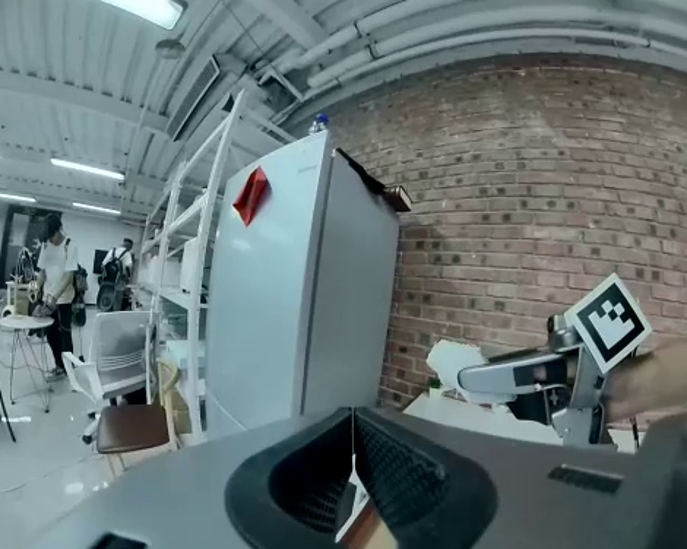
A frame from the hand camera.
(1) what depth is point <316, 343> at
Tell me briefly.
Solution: Measured from the camera, point <316, 343> is 53.8 cm away.
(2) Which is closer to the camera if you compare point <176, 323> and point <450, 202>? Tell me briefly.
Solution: Comparing point <176, 323> and point <450, 202>, the smaller distance from the camera belongs to point <450, 202>.
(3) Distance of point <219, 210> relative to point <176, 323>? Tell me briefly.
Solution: Straight-line distance, point <176, 323> to point <219, 210>: 130.3 cm.
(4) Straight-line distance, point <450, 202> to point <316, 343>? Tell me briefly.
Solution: The straight-line distance between point <450, 202> and point <316, 343> is 82.3 cm.
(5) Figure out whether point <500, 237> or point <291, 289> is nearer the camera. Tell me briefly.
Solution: Comparing how far point <291, 289> and point <500, 237> are from the camera, the nearer is point <291, 289>.
